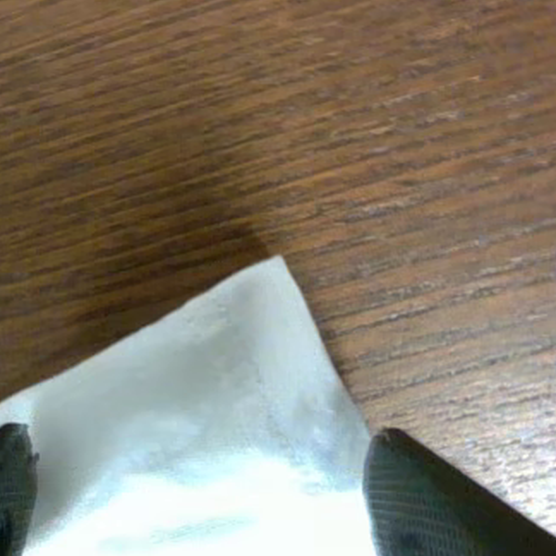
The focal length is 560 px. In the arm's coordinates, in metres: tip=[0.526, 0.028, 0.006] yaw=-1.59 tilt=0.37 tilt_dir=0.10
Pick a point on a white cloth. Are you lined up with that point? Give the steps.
White cloth: pixel (198, 431)
Going straight down, the gripper lands at: (201, 433)
Gap right in the picture: about 0.000 m
Gap up in the picture: about 0.000 m
Picture right, in the arm's axes = (cos(yaw), sin(yaw)) = (cos(-1.59), sin(-1.59)) = (-0.019, -1.000)
Picture up, in the arm's axes = (-sin(yaw), cos(yaw)) = (1.000, -0.019)
Move = gap right * picture right + gap up * picture up = 0.000 * (-0.019, -1.000) + 0.000 * (1.000, -0.019) = (0.000, 0.000) m
Target = tip + move = (0.526, 0.028) + (0.000, 0.000) = (0.526, 0.028) m
Length of the move = sqrt(0.000^2 + 0.000^2) = 0.000 m
Lined up (within 0.02 m)? 0.000 < 0.02, so yes
